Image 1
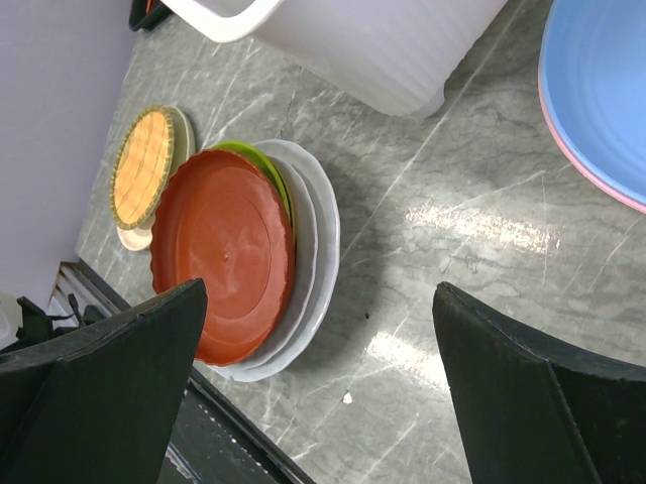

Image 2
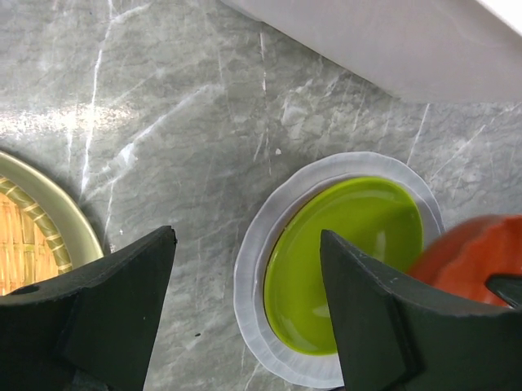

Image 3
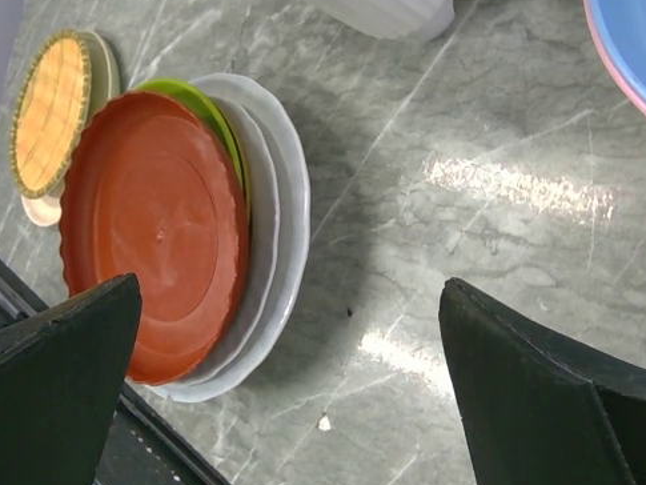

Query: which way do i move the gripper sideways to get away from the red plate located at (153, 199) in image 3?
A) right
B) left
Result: A
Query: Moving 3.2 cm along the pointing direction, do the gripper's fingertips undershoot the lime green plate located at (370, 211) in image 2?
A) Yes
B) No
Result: A
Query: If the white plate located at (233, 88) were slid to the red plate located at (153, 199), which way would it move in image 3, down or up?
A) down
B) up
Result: A
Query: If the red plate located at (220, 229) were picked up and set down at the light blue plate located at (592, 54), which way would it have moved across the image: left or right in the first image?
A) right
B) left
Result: A
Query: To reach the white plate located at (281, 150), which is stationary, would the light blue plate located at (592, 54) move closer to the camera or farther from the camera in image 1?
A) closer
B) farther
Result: B
